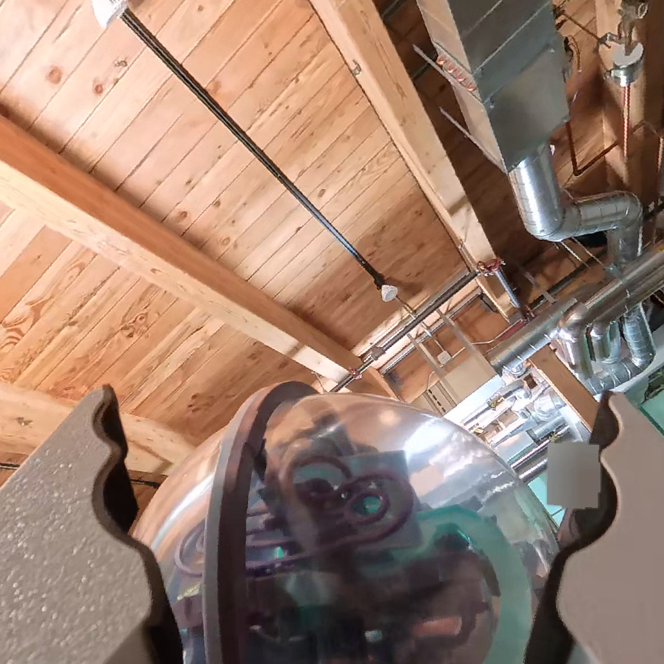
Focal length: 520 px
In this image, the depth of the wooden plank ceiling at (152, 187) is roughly 8.4 feet.
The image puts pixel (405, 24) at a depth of 8.5 feet.
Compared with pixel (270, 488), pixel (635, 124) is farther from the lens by 10.3 feet.
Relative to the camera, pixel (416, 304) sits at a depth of 13.9 feet.
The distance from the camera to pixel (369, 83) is 8.0 feet.
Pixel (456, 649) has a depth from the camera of 0.4 feet.
